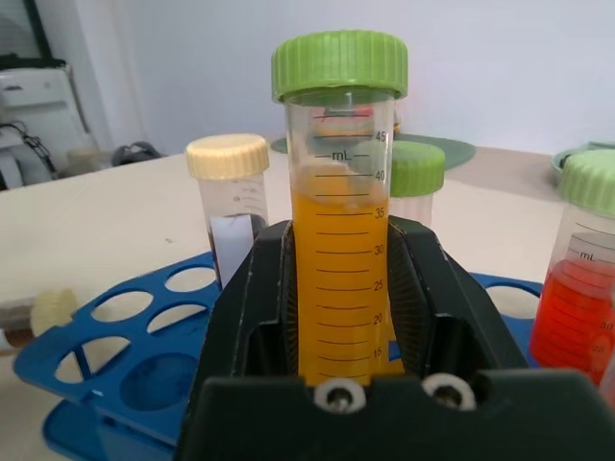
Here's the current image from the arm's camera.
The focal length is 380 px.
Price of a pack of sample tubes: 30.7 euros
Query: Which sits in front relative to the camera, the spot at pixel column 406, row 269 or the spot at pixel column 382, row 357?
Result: spot at pixel column 406, row 269
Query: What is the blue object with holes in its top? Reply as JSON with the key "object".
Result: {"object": "tube rack"}
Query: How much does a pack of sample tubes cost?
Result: A pack of sample tubes costs 30.7 euros.
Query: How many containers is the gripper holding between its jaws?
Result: The gripper is holding one container.
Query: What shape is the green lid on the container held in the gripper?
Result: A short, ridged cylinder
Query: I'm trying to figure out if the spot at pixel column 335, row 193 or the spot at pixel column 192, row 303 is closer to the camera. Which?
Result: spot at pixel column 335, row 193
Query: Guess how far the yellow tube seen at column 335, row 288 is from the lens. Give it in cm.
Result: 9.4
